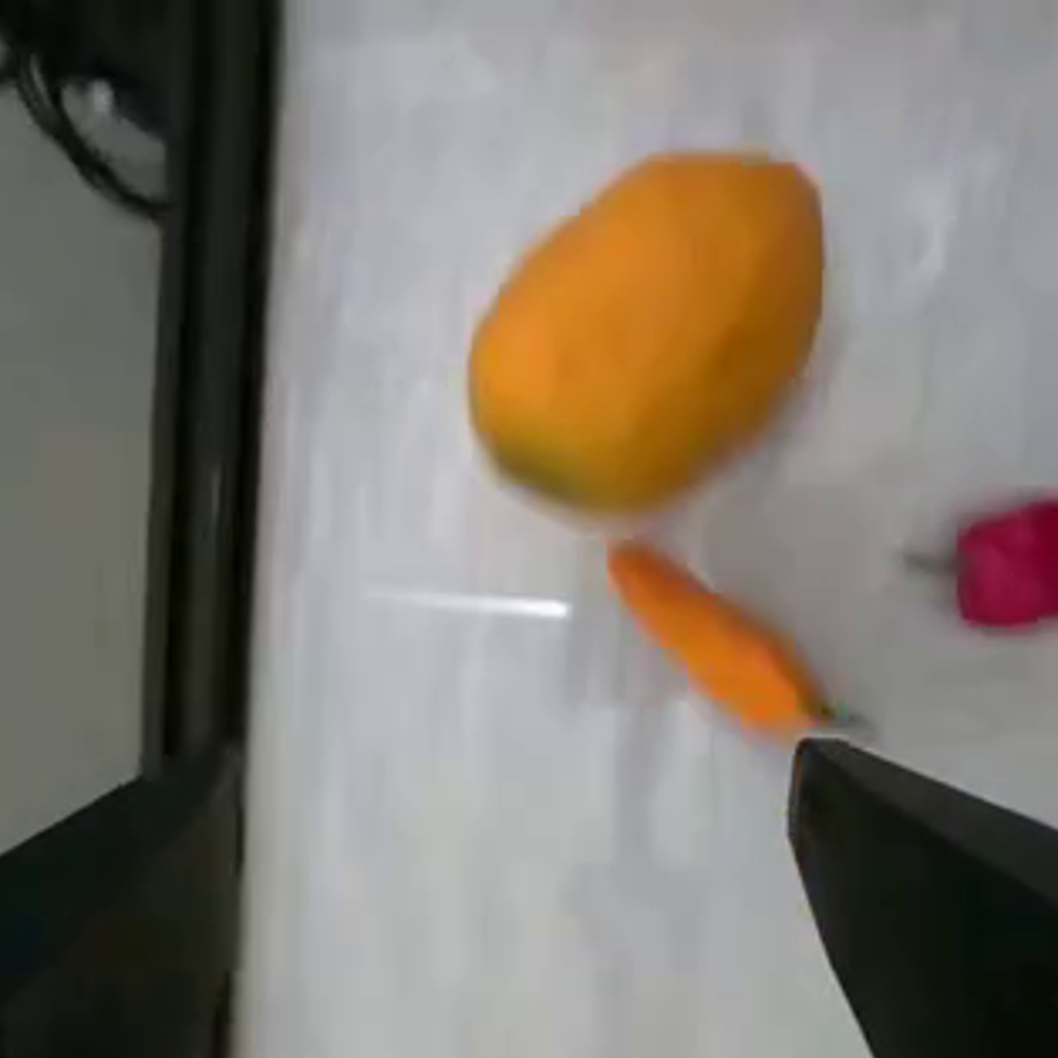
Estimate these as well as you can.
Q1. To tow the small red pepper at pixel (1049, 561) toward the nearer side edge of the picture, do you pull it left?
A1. no

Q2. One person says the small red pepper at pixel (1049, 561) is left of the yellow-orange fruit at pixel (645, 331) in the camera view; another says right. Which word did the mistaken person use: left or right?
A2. left

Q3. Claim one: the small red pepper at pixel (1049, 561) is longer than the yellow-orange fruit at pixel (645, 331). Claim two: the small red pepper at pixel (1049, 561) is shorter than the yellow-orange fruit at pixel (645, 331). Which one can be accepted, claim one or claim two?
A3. claim two

